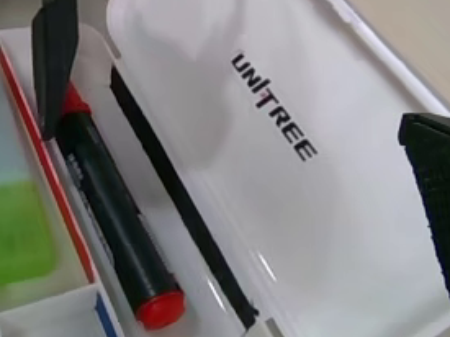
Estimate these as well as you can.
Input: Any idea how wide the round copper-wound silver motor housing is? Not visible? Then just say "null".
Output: null
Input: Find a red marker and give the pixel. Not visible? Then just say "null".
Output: [117, 226]
